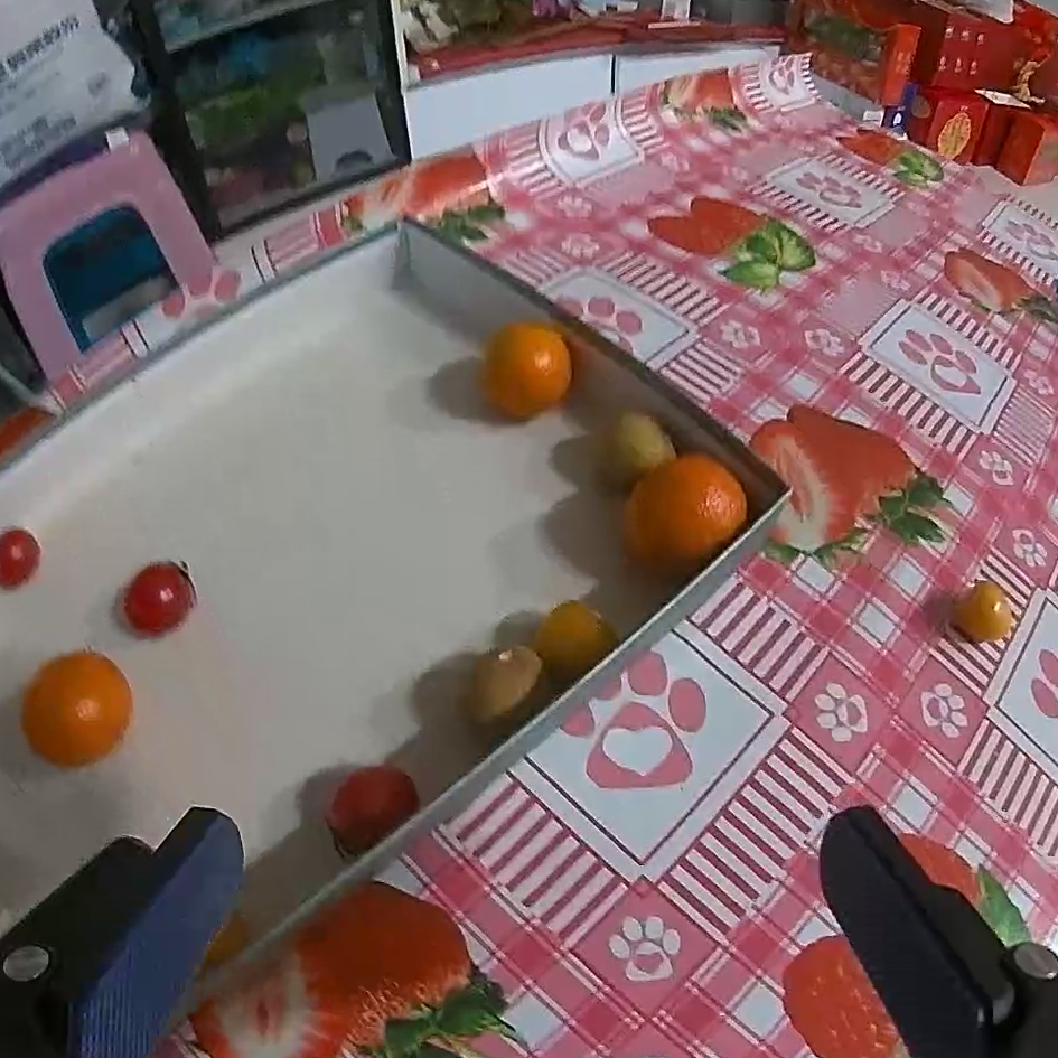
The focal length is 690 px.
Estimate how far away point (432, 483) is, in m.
0.24
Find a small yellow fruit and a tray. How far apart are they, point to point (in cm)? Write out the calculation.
Small yellow fruit: pixel (573, 638), depth ~ 19.0 cm
Tray: pixel (367, 533), depth ~ 22.9 cm
Gap across the image ~ 7.5 cm
Depth gap = 22.9 - 19.0 = 3.9 cm
Distance = sqrt(gap across the image**2 + depth gap**2) = sqrt(7.5**2 + 3.9**2) = 8.5 cm
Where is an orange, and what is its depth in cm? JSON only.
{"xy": [75, 704], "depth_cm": 16.6}
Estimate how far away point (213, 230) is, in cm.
117.6
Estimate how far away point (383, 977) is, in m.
0.17
